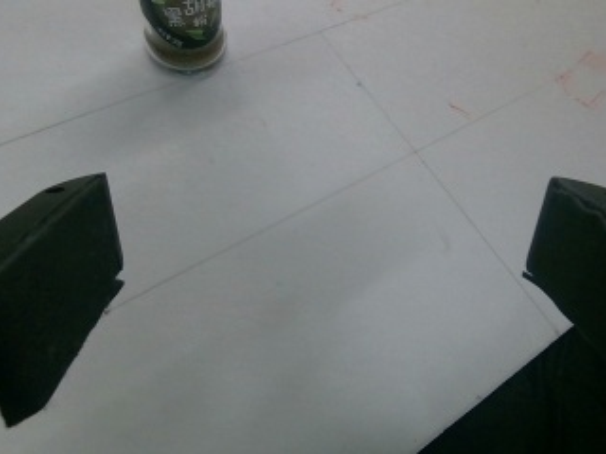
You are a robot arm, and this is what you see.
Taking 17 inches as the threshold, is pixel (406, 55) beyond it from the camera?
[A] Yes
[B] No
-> B
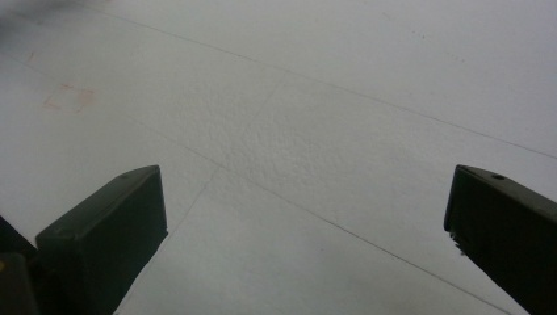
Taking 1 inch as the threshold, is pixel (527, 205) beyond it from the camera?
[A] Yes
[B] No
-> A
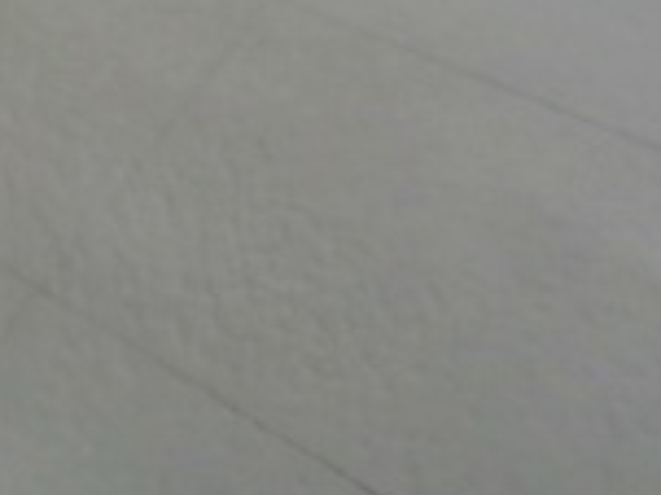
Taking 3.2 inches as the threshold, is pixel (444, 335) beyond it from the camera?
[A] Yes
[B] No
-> A
